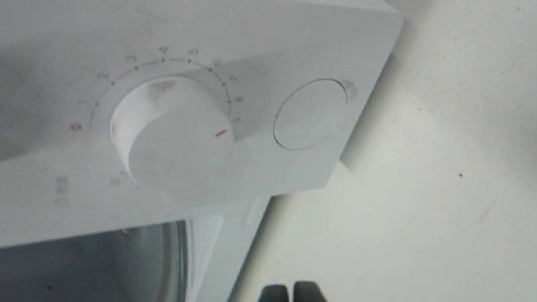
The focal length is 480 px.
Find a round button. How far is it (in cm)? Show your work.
Pixel: (310, 114)
Edges: (280, 144), (340, 84)
Size in the image = √((340 − 280)² + (144 − 84)²) = 85 px
True size ≈ 3.1 cm
Distance = focal length × true size / size in the image = 480 × 3.1 / 85 = 17.5 cm
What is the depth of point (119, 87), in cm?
13.7
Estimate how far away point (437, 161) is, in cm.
19.3
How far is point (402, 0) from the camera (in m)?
0.20
